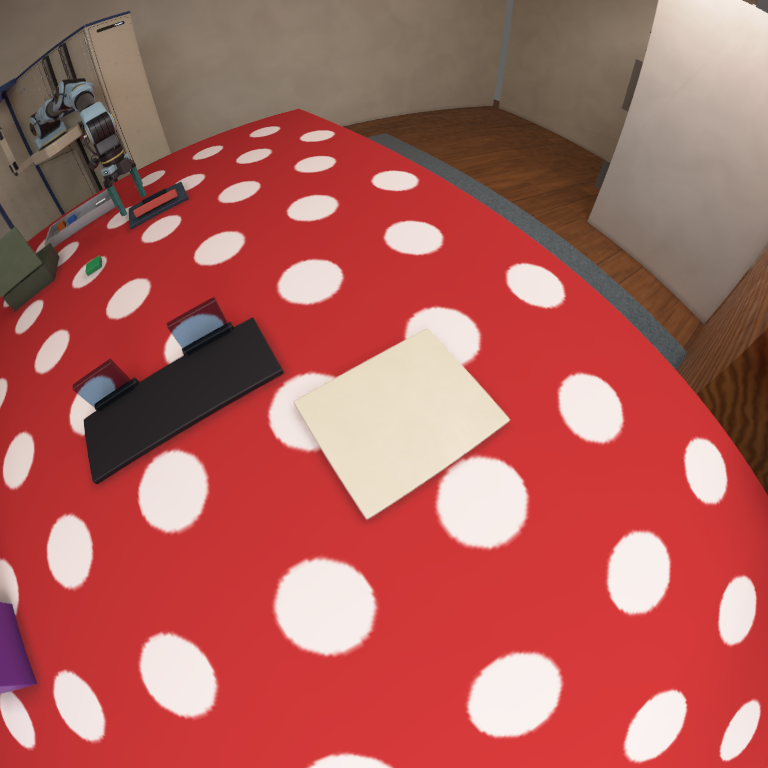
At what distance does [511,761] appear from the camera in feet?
0.73

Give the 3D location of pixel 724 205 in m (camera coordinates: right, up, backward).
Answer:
(1.824, 0.956, -1.117)

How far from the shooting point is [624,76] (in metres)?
1.94

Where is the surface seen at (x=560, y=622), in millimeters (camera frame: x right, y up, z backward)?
(204, -276, -314)

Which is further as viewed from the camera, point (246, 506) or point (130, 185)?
point (130, 185)

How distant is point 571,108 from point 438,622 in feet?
14.63

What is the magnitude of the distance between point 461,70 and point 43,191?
4.10 meters

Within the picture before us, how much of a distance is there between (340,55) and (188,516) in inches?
142.67

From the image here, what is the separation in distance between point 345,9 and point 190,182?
2.82 m

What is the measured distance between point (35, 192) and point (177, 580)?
208.7 cm

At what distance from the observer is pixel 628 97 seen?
1.26 meters

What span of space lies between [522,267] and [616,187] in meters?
1.92

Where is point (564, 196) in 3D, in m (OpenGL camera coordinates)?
(1.364, 1.417, -2.211)

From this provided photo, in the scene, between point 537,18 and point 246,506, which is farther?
point 537,18

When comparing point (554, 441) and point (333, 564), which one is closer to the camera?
point (333, 564)

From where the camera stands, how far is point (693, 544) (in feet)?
1.11

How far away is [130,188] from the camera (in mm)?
880

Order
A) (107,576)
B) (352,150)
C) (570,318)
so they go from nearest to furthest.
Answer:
(107,576), (570,318), (352,150)

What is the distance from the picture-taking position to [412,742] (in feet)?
0.81

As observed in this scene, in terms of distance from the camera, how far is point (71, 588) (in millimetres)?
310

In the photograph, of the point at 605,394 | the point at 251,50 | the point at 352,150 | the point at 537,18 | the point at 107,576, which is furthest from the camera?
the point at 537,18

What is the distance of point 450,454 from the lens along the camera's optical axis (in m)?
0.42

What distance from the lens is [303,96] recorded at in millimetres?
2426
